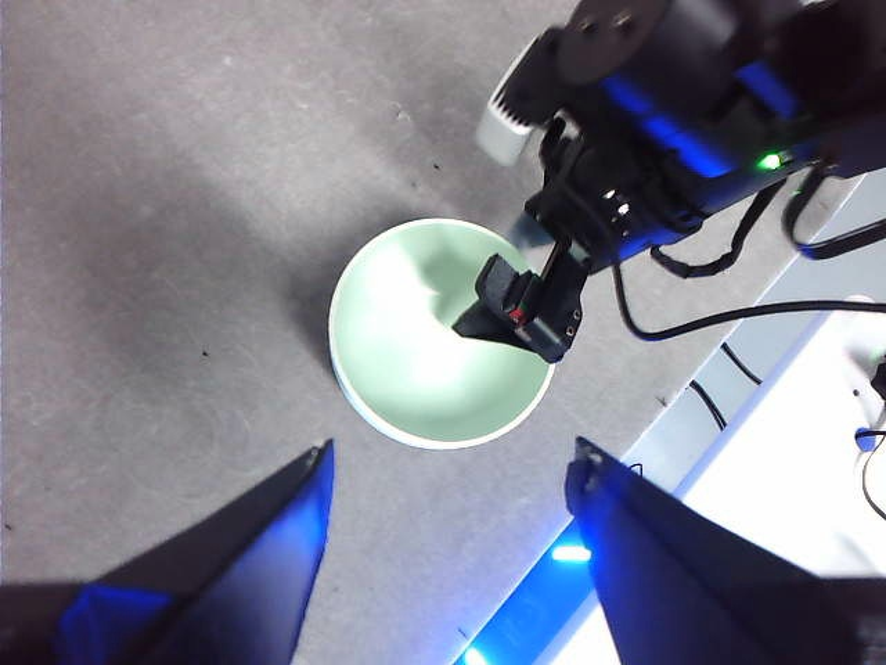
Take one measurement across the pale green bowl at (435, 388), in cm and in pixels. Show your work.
Actual size ≈ 14.2 cm
Edges: (406, 223), (463, 446)
Apparent size = sqrt((463 - 406)^2 + (446 - 223)^2) = 230 px
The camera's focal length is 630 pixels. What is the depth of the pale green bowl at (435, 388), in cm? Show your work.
Distance from the camera = focal length * actual size / apparent size = 630 * 14.2 / 230 = 38.9 cm
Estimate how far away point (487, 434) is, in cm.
37.6
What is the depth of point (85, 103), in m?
0.435
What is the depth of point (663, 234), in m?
0.297
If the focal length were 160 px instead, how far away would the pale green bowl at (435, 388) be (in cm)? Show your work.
Distance from the camera = focal length * actual size / apparent size = 160 * 14.2 / 230 = 9.9 cm
